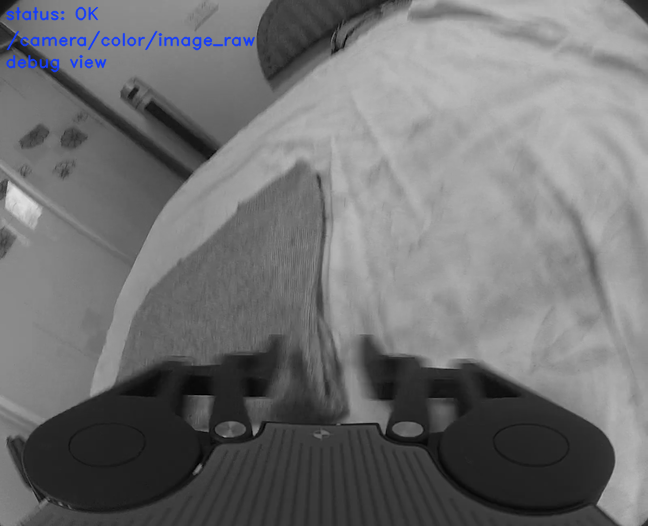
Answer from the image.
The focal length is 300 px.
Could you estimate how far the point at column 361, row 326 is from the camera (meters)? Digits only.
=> 0.172
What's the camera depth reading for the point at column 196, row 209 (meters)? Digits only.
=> 0.593
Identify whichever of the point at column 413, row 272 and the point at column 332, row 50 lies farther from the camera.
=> point at column 332, row 50
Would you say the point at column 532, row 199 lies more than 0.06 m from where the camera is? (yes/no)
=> yes
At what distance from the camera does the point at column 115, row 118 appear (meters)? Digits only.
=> 1.270
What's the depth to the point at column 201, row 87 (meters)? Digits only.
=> 1.263
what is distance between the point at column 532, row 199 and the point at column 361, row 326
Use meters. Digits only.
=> 0.121
